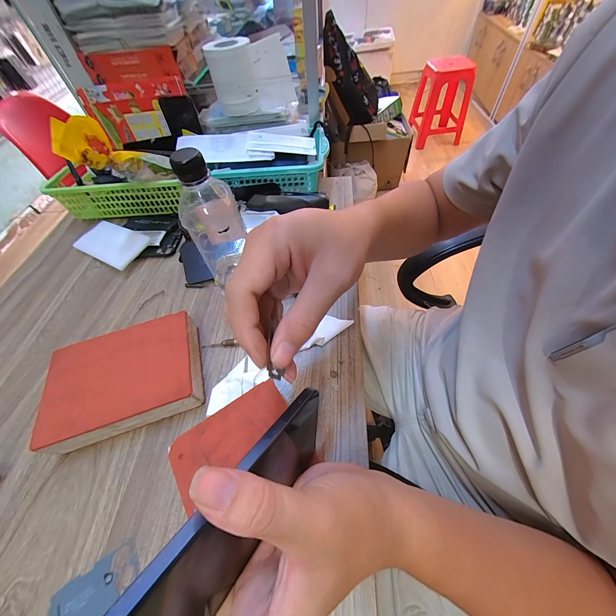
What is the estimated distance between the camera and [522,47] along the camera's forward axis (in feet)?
5.435

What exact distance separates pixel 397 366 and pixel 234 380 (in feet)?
0.969

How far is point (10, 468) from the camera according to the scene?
0.284 metres

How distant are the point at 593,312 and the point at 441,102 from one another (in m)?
2.242

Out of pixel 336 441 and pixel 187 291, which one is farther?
pixel 187 291

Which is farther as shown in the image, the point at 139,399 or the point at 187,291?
the point at 187,291

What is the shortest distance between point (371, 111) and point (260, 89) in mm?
1084

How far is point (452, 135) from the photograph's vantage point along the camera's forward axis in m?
1.869

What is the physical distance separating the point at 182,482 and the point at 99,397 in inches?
5.32

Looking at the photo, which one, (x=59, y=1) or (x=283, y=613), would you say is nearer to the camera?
(x=283, y=613)

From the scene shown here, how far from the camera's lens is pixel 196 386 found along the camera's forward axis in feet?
0.960

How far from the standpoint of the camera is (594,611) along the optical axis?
0.188 metres

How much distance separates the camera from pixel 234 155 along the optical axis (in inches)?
18.17

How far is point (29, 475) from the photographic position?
0.916 feet

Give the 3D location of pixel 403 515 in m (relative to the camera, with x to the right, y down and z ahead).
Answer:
(0.061, 0.133, 0.168)

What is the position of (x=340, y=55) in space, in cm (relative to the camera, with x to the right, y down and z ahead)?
(14.3, -110.0, 114.9)

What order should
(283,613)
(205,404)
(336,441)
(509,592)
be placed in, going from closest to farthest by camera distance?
(283,613)
(509,592)
(336,441)
(205,404)

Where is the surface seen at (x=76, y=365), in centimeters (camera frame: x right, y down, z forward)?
(-26.6, 6.6, 30.2)

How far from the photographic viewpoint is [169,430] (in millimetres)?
294

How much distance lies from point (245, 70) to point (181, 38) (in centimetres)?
13.2

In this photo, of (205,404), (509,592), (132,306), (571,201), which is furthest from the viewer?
(132,306)

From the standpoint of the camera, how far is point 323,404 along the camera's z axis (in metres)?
0.296

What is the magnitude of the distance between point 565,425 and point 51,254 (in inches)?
30.29
